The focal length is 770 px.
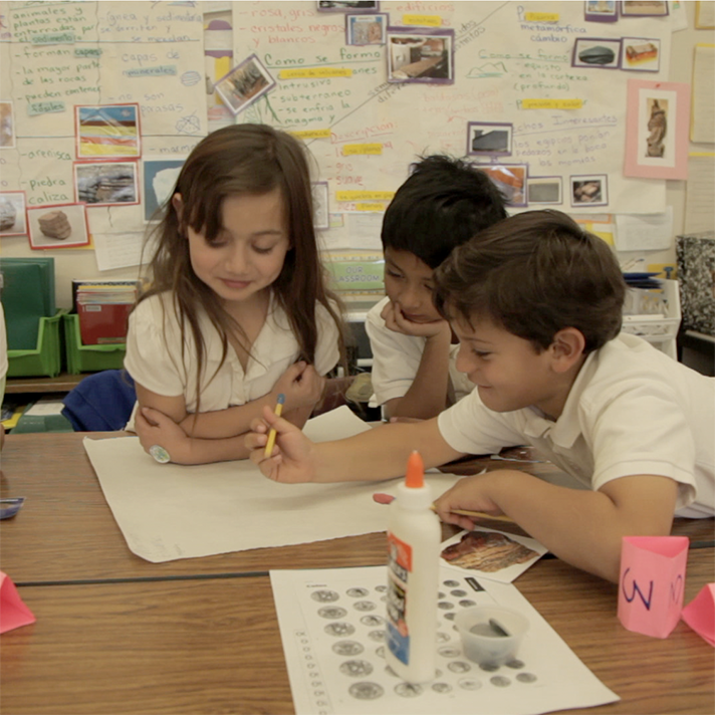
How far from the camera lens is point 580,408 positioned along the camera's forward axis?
92 cm

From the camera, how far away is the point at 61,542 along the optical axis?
2.89 ft

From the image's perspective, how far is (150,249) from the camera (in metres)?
1.47

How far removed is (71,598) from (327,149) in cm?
215

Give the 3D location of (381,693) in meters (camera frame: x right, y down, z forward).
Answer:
(0.02, 0.25, 0.58)

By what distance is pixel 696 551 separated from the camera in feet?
2.85

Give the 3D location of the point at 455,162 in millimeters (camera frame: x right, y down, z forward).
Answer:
(180, -360, 1426)

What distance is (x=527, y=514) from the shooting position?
841mm

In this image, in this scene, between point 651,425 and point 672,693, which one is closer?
point 672,693

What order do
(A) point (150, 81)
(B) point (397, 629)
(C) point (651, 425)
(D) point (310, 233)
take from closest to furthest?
(B) point (397, 629), (C) point (651, 425), (D) point (310, 233), (A) point (150, 81)

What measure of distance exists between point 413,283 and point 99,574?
2.41 ft

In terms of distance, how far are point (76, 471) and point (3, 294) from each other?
4.58 ft

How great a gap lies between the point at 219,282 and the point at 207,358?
0.14m

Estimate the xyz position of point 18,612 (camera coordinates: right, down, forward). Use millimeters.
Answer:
(-303, 228, 693)

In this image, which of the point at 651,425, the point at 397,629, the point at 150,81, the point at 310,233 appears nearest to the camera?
the point at 397,629

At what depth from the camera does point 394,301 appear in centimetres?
141

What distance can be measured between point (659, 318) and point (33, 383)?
1.96m

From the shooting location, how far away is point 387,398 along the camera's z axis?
5.13 feet

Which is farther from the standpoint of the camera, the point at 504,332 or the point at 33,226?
the point at 33,226

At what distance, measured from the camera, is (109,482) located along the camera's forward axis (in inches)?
42.5

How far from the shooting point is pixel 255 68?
102 inches

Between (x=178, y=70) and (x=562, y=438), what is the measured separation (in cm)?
205
